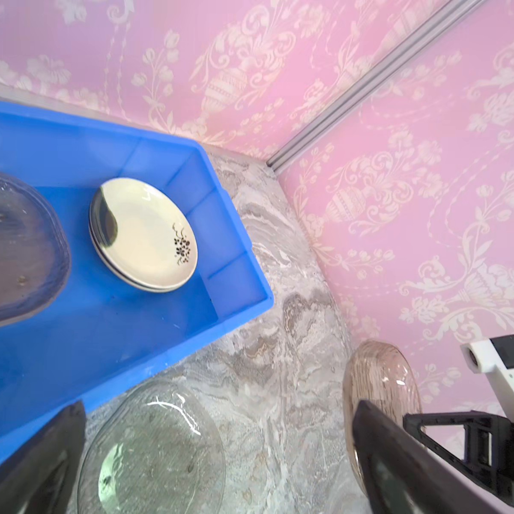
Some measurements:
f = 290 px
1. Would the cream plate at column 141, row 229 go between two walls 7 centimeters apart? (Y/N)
N
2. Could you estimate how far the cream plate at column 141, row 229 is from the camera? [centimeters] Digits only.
37.8
